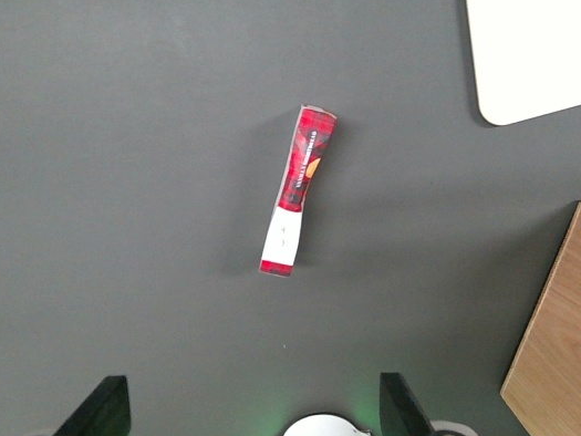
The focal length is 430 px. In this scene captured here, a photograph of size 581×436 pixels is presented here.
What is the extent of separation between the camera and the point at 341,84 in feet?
1.94

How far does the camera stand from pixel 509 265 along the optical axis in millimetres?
658

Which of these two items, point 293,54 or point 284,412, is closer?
point 293,54

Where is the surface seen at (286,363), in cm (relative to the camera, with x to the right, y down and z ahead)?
(-0.7, 24.4, 70.6)

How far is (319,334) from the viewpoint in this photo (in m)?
0.69

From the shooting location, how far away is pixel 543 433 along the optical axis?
0.56 meters

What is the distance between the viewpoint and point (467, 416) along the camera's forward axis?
2.406ft

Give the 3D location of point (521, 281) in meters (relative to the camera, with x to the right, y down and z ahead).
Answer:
(0.358, 0.099, 0.663)

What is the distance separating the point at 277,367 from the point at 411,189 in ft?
1.19

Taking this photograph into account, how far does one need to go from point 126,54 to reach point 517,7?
1.654 feet

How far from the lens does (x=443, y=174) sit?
621mm

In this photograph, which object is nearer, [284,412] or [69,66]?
[69,66]

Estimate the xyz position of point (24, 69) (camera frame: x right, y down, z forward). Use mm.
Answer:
(-353, -198, 571)

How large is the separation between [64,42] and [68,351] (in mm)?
474

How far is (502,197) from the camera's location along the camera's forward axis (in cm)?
63.0

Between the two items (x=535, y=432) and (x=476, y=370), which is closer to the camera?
(x=535, y=432)

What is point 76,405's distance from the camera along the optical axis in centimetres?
72.2

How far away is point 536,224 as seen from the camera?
640 mm

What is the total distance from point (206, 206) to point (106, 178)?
147mm

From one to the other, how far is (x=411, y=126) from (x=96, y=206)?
466 millimetres

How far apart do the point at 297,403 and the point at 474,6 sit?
25.61 inches
